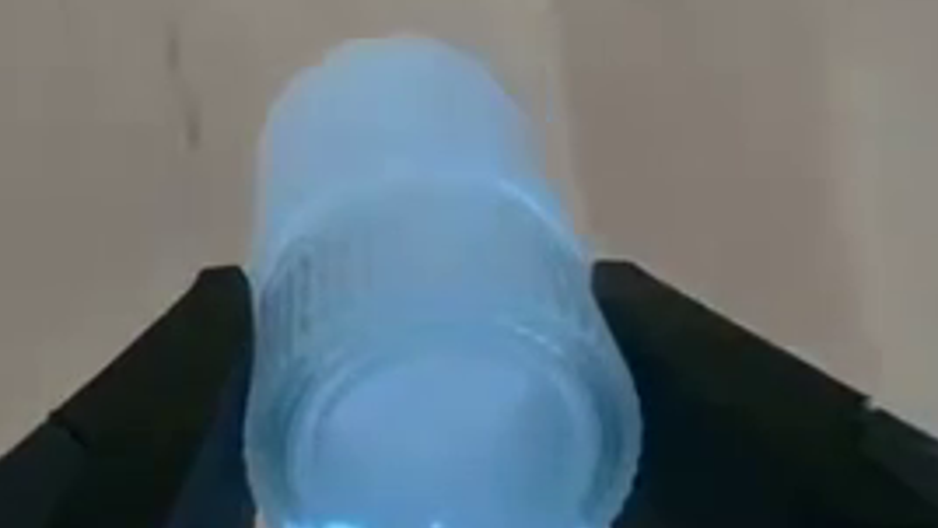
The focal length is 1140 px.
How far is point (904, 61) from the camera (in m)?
0.218
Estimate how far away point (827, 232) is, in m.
0.220
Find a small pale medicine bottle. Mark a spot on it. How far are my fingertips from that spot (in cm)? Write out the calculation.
Where the fingertips would meet: pixel (428, 323), depth ~ 10.9 cm
Small pale medicine bottle: pixel (411, 312), depth ~ 8.5 cm
Forward = object depth - fingertip depth = 8.5 - 10.9 = -2.4 cm
Right of the fingertips ~ -0.4 cm
Down from the fingertips ~ -0.5 cm
Straight-line distance = sqrt(forward**2 + right**2 + down**2) = sqrt((-2.4)**2 + (-0.4)**2 + (-0.5)**2) = 2.5 cm
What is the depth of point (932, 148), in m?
0.218
